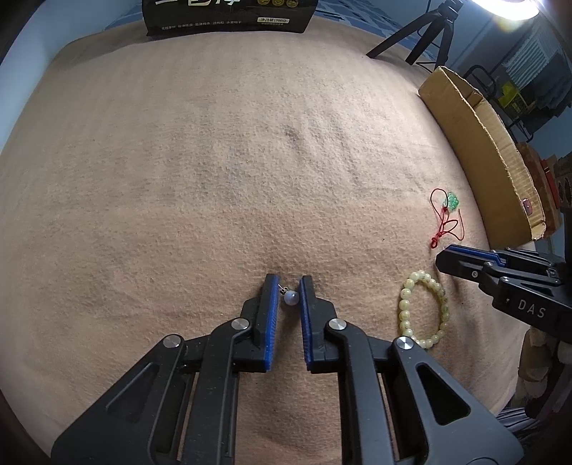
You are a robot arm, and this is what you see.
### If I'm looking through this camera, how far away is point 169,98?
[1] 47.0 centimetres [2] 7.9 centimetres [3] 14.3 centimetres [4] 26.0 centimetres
3

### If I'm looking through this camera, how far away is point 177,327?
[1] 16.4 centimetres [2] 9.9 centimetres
2

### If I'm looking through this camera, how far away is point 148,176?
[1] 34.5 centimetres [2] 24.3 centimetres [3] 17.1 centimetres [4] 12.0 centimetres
4

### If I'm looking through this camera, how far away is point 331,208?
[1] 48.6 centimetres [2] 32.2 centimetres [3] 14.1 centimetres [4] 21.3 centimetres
3

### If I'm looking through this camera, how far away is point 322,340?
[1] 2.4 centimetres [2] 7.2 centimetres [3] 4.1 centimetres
2

